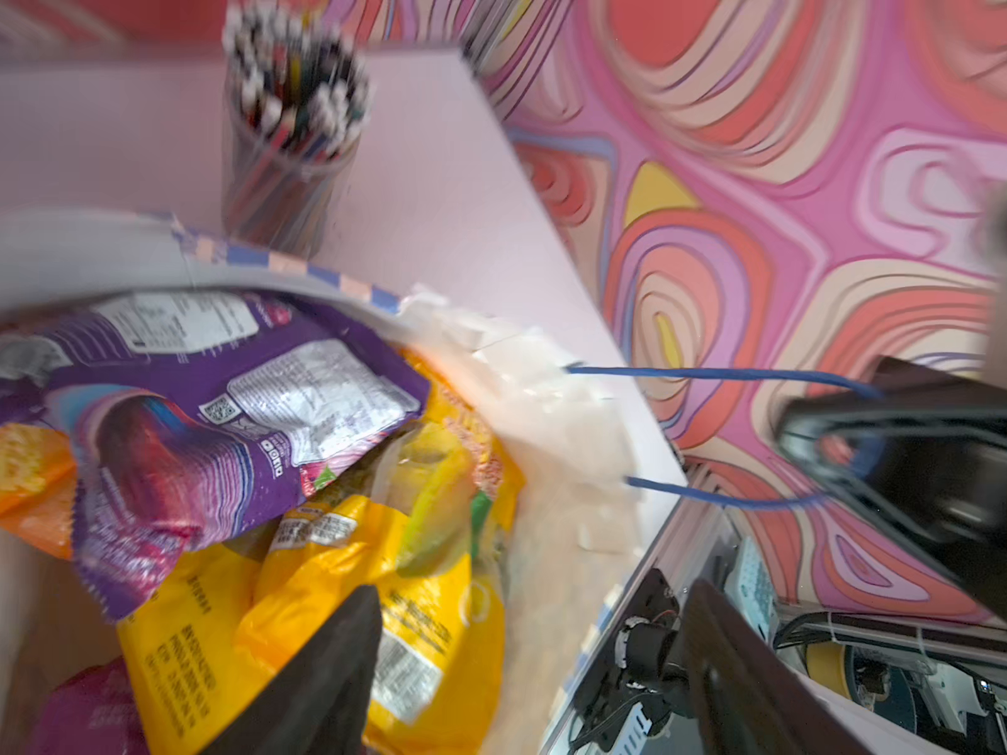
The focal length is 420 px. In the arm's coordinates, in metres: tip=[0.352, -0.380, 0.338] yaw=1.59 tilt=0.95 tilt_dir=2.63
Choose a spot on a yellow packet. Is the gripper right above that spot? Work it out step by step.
Yellow packet: pixel (197, 680)
Going straight down, the gripper lands at: (359, 566)
Offset right in the image ≈ -0.052 m
Offset up in the image ≈ -0.035 m
Image right, in the arm's axes = (cos(yaw), sin(yaw)) = (cos(1.59), sin(1.59)) = (-0.019, 1.000)
Image up, in the arm's axes = (-sin(yaw), cos(yaw)) = (-1.000, -0.019)
Move = offset right · image right + offset up · image up = -0.052 · (-0.019, 1.000) + (-0.035) · (-1.000, -0.019) = (0.036, -0.051) m
Target = tip + move = (0.352, -0.380) + (0.036, -0.051) = (0.388, -0.431) m
Length of the move = √(0.036² + (-0.051)²) = 0.062 m
Lined up (within 0.02 m)? 0.062 ≥ 0.02, so no
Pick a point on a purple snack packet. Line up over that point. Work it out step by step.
Purple snack packet: pixel (218, 399)
Going straight down, the gripper lands at: (359, 566)
Offset right in the image ≈ -0.064 m
Offset up in the image ≈ 0.065 m
Image right, in the arm's axes = (cos(yaw), sin(yaw)) = (cos(1.59), sin(1.59)) = (-0.019, 1.000)
Image up, in the arm's axes = (-sin(yaw), cos(yaw)) = (-1.000, -0.019)
Move = offset right · image right + offset up · image up = -0.064 · (-0.019, 1.000) + 0.065 · (-1.000, -0.019) = (-0.064, -0.065) m
Target = tip + move = (0.352, -0.380) + (-0.064, -0.065) = (0.288, -0.445) m
Length of the move = √((-0.064)² + (-0.065)²) = 0.091 m
Lined up to begin with (within 0.02 m)? 0.091 ≥ 0.02, so no
